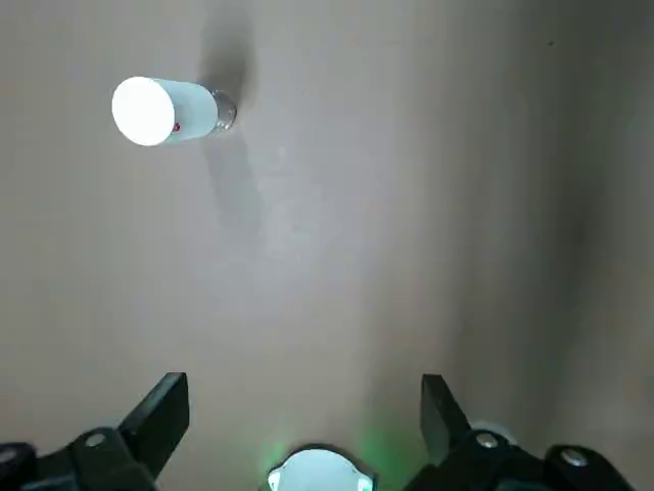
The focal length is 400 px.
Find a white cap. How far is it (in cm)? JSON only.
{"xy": [141, 106], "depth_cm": 35.5}
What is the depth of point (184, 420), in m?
0.139
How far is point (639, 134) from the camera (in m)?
0.487
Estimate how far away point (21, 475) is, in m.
0.093
